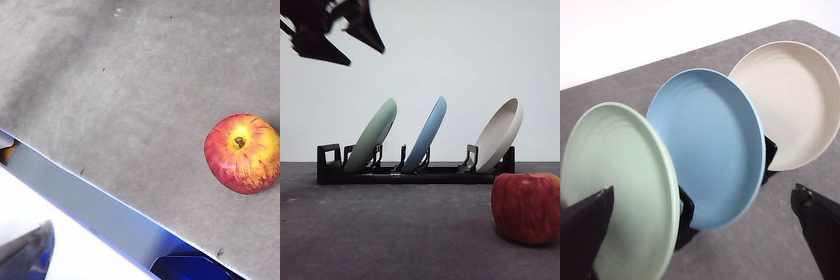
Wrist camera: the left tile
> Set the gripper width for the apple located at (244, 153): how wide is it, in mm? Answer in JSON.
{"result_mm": 76}
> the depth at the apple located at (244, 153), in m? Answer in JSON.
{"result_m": 0.290}
